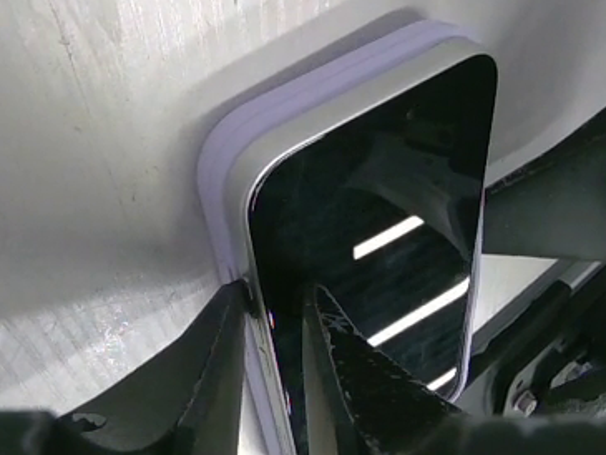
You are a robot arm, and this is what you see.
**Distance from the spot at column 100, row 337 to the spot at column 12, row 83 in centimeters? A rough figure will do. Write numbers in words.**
six centimetres

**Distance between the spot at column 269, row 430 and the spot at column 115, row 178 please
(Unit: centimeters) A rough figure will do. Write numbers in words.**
ten centimetres

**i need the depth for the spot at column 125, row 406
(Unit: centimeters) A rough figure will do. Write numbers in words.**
eight centimetres

